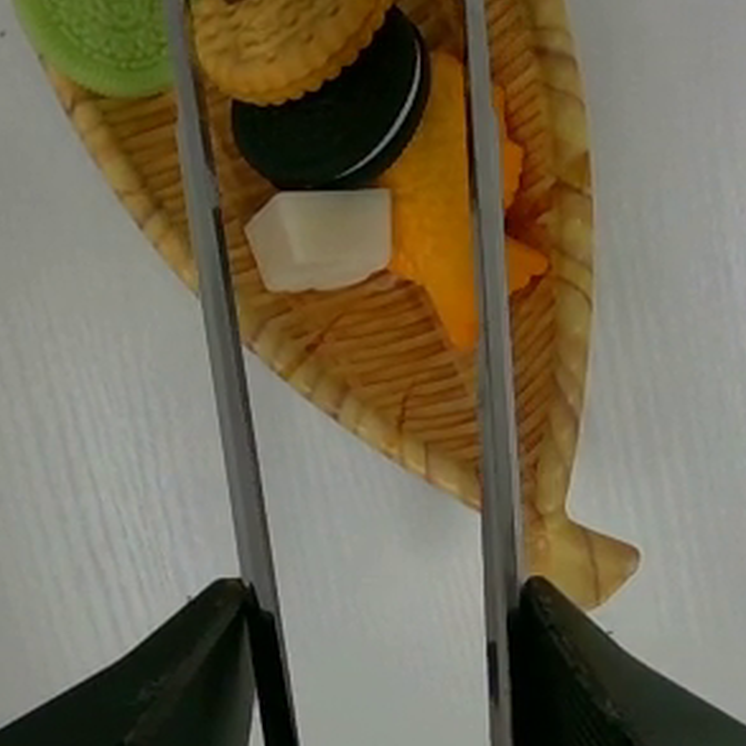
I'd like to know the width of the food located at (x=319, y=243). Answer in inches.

Around 1 in, I'd say.

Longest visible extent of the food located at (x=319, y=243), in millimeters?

31 mm or so.

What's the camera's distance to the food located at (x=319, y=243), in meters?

0.21 m from the camera.

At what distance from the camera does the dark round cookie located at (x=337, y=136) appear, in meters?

Close to 0.21 m.

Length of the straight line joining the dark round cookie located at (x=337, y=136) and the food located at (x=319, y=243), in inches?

Estimated: 1 in.

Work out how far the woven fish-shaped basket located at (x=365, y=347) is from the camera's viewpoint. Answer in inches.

The depth is 9 in.

